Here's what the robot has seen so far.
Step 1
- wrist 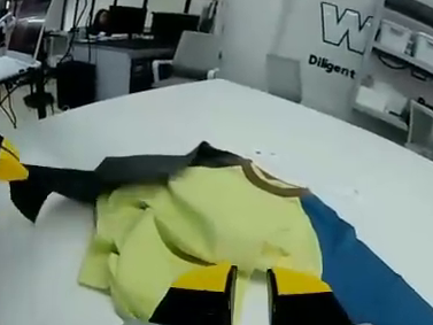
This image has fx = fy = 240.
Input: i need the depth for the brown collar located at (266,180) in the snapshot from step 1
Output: Roughly 41.4 cm from the viewpoint.
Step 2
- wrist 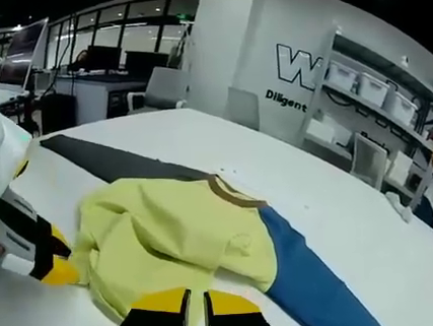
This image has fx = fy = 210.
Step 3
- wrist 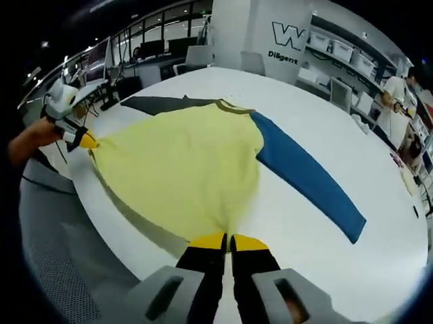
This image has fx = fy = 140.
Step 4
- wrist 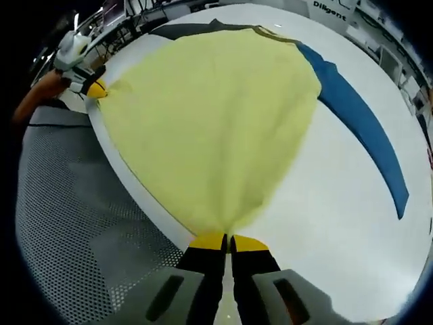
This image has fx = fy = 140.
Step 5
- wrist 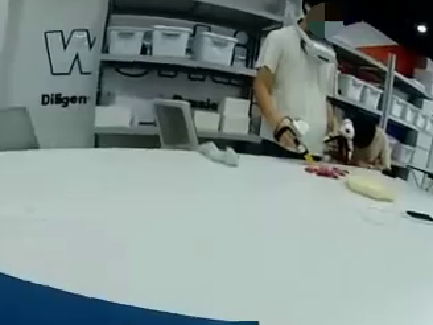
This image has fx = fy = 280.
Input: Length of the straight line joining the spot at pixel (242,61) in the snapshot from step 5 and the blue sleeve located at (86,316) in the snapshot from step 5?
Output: Roughly 280.9 cm in a straight line.
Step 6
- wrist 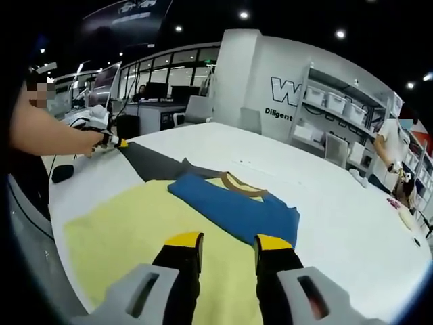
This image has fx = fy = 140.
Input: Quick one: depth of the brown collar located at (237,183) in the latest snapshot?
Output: It's about 37.2 cm away.
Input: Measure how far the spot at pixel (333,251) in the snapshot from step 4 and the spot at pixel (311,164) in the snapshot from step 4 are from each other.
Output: Close to 10.6 cm.
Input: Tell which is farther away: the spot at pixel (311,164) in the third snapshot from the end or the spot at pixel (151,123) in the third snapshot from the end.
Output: The spot at pixel (151,123) in the third snapshot from the end is further away.
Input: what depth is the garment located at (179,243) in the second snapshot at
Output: Around 23.6 cm.
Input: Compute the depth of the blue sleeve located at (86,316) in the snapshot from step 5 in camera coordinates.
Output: It's 21.0 cm away.
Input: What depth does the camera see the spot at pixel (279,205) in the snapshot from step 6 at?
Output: 31.5 cm.
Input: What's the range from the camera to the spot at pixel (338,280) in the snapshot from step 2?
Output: The camera is 26.9 cm from the spot at pixel (338,280) in the snapshot from step 2.
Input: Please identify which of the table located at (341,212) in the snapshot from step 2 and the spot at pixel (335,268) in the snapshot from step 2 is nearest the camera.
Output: The spot at pixel (335,268) in the snapshot from step 2 is in front.
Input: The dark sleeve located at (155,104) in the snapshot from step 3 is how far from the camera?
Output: The dark sleeve located at (155,104) in the snapshot from step 3 sits about 43.6 cm away.
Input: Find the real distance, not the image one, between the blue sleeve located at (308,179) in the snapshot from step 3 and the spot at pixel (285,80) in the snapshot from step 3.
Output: ~248.4 cm
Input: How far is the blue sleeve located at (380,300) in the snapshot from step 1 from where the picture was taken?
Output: Somewhere near 21.2 cm.
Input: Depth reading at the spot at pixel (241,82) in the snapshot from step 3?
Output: Depth: 65.2 cm.
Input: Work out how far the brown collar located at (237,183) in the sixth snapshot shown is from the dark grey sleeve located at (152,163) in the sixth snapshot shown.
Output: approx 25.7 cm
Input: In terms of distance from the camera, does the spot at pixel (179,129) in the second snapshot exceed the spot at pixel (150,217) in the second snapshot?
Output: Yes.
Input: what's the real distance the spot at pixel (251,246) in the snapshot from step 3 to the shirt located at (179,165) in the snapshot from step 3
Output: About 20.3 cm apart.
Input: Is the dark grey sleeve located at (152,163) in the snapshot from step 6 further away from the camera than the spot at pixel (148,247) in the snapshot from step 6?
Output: Yes.
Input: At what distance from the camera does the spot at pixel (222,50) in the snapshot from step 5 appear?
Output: Its depth is about 207.0 cm.
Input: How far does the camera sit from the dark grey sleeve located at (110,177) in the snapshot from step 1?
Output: 34.6 cm.
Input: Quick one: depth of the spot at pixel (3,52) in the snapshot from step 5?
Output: Somewhere near 177.3 cm.
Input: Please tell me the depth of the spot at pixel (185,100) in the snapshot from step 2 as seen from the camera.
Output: It's 210.1 cm away.
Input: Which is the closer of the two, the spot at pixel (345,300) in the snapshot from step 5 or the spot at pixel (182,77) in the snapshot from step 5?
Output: The spot at pixel (345,300) in the snapshot from step 5 is closest.
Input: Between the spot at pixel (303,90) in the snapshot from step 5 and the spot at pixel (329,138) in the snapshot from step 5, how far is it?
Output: They're about 26.1 cm apart.
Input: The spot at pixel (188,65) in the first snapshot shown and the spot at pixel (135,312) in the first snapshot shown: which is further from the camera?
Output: Probably the spot at pixel (188,65) in the first snapshot shown.
